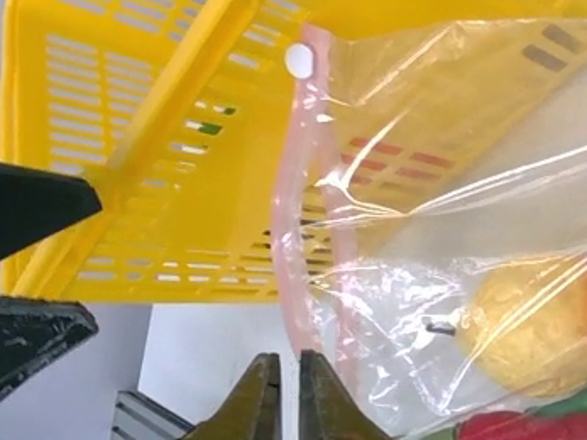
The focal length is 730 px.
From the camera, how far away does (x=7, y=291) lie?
47.2 centimetres

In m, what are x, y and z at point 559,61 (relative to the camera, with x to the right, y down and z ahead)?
(0.147, -0.088, 0.412)

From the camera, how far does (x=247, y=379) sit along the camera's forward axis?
12.4cm

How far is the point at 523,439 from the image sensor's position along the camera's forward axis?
0.353 meters

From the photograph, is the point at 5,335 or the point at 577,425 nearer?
the point at 5,335

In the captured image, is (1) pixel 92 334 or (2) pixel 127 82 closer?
(1) pixel 92 334

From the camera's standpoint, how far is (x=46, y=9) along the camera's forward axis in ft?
2.024

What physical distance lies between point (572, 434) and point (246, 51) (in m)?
0.233

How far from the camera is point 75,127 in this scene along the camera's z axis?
1.895 ft

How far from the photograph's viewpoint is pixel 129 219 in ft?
1.353

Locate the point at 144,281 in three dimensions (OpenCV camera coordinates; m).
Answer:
(-0.099, 0.041, 0.474)

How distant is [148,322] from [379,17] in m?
0.621

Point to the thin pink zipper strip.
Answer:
(286, 212)

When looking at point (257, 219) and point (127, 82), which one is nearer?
point (257, 219)

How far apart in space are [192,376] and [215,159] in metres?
0.411

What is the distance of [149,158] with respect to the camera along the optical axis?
14.36 inches

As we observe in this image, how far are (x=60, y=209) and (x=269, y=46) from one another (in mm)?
119

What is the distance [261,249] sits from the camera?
493 millimetres
